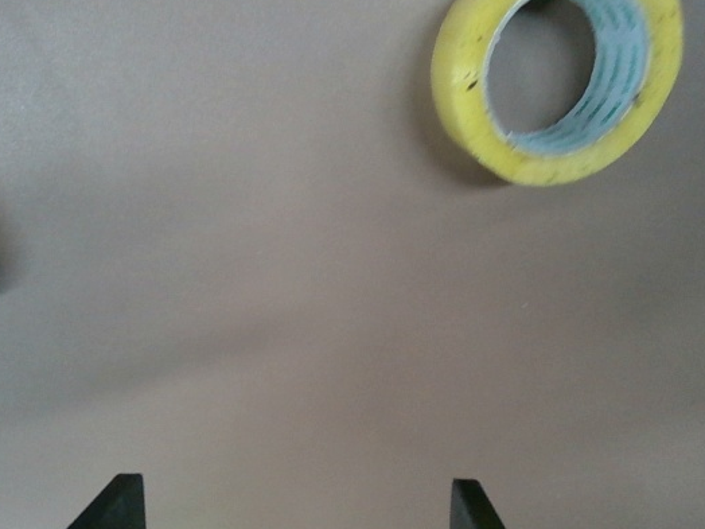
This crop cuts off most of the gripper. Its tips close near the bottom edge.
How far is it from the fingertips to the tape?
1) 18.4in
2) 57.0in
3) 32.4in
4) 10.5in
4

